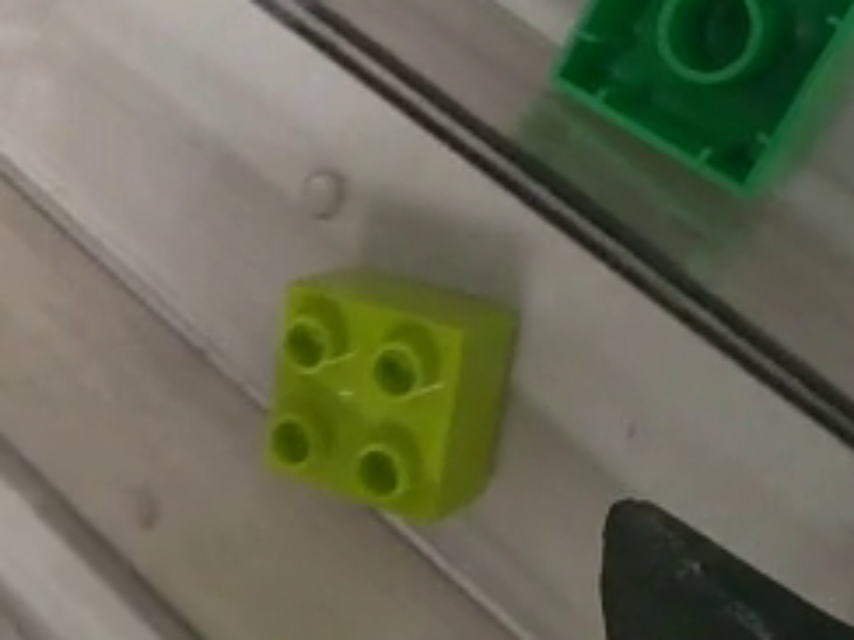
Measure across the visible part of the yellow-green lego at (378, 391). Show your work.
Real size: about 3.5 cm
Endpoints: (279, 372), (498, 416)
Size in the image = sqrt((498 - 279)^2 + (416 - 372)^2) = 223 px
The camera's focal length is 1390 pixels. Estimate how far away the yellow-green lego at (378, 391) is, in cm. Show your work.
Distance from the camera = focal length * real size / size in the image = 1390 * 3.5 / 223 = 21.8 cm
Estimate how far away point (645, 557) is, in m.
0.129
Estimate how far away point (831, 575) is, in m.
0.198
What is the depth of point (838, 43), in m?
0.162
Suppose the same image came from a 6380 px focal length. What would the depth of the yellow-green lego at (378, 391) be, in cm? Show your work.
Distance from the camera = focal length * real size / size in the image = 6380 * 3.5 / 223 = 100.1 cm
